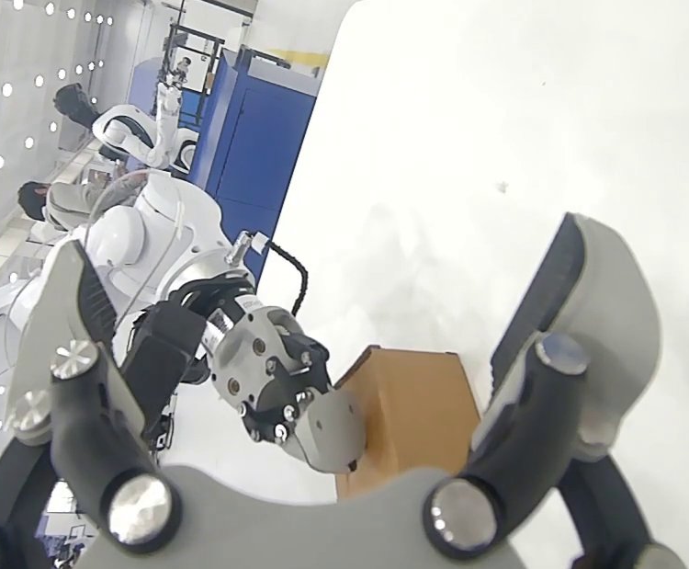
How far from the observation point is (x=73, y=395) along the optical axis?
0.247ft

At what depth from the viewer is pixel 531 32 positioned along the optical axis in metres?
0.33

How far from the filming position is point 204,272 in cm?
34.3

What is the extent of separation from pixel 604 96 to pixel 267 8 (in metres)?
5.27

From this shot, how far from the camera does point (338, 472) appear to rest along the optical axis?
29.3 centimetres

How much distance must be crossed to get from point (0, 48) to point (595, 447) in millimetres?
7025

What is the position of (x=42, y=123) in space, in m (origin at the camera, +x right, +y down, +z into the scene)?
(-4.163, -2.211, 5.452)

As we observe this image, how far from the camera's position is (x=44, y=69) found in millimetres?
5190

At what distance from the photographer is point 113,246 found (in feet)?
1.18

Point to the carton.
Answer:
(420, 392)

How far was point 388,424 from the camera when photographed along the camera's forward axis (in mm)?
298

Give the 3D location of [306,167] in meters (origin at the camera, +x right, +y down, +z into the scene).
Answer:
(-0.053, -0.200, 0.734)

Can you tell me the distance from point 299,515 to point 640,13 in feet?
1.08

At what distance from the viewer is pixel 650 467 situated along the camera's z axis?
0.24 metres

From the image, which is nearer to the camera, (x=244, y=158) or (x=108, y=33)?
(x=244, y=158)

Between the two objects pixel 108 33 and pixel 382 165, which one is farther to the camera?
pixel 108 33

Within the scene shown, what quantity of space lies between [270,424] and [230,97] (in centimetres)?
87.5

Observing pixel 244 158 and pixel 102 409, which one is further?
pixel 244 158
